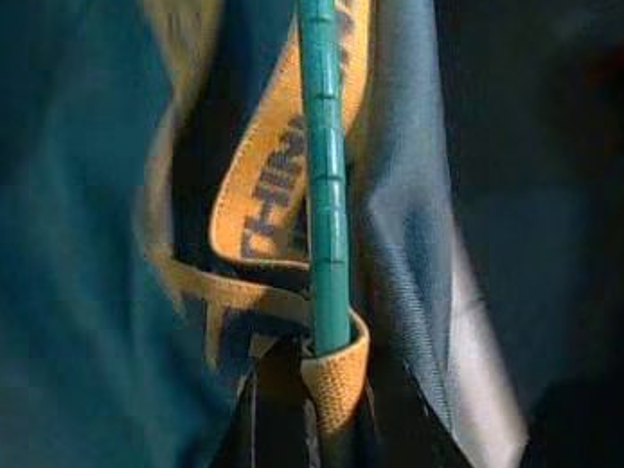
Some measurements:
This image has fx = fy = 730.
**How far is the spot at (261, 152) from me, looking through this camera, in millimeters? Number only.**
111

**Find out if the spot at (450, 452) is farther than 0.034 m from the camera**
yes

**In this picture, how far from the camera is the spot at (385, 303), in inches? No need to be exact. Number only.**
4

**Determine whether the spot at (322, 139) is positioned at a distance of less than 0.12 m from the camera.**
yes

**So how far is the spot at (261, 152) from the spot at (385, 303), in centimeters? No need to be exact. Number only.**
3

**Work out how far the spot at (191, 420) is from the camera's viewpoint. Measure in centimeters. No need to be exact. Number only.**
12

